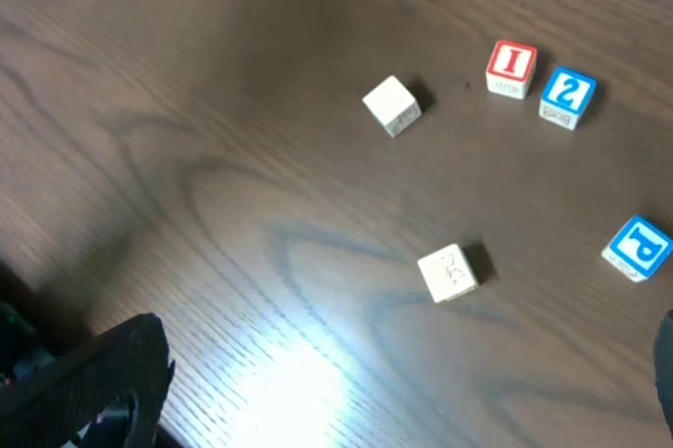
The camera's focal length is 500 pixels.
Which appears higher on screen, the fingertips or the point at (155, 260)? the point at (155, 260)
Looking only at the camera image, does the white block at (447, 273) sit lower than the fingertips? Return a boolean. false
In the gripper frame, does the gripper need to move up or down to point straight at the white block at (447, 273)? down
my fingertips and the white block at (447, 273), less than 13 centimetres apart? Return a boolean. false
